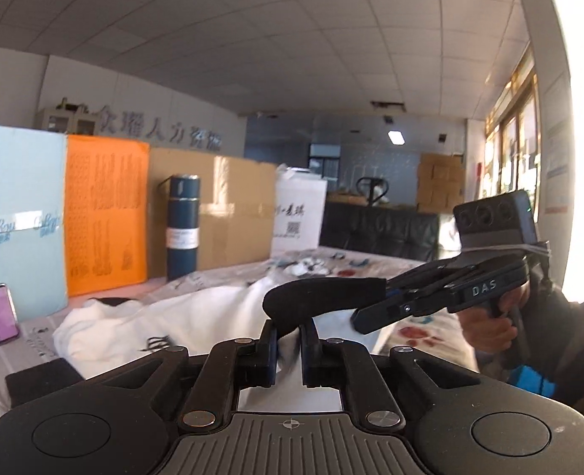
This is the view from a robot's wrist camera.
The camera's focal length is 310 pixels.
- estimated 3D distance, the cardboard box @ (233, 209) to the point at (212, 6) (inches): 101.0
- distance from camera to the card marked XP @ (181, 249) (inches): not found
